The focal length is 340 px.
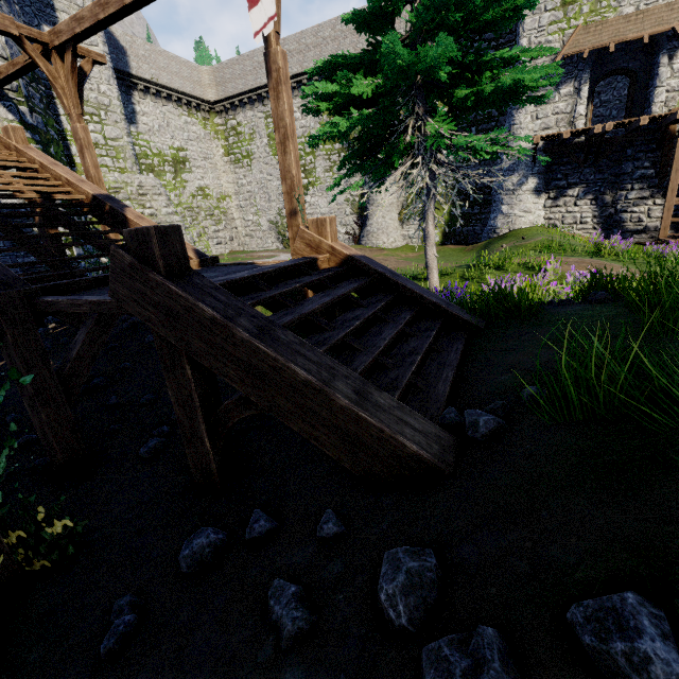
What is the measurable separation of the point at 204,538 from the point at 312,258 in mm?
3574

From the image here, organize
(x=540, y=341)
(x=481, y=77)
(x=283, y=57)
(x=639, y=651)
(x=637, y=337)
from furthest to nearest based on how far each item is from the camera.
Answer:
(x=481, y=77) > (x=283, y=57) > (x=540, y=341) > (x=637, y=337) > (x=639, y=651)

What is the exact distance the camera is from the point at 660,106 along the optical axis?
1723 cm

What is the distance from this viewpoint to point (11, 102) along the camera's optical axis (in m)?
10.1

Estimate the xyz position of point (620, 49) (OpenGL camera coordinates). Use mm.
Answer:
(14762, 15264, -17859)

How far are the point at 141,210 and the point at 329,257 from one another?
51.1ft

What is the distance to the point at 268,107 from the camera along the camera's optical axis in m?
29.1

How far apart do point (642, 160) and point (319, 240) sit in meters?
22.6

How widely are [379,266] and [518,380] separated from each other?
2.85 metres

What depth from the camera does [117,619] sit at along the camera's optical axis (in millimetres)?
2295

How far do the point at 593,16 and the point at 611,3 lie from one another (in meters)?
0.76

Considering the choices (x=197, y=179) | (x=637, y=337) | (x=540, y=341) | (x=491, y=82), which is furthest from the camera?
(x=197, y=179)

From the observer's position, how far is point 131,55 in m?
24.0

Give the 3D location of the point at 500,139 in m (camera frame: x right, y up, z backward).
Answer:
(3.15, 3.92, -6.65)

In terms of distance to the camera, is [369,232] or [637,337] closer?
[637,337]

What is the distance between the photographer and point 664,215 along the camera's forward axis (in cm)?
1723

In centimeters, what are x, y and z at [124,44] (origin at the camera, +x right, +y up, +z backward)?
(-1491, 2051, -2356)

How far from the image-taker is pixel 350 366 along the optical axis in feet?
10.2

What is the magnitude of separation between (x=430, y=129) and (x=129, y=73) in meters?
27.7

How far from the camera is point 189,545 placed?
256 cm

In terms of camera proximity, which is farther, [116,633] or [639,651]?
[116,633]

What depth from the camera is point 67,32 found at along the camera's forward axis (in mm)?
7672

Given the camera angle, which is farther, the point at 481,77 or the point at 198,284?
the point at 481,77
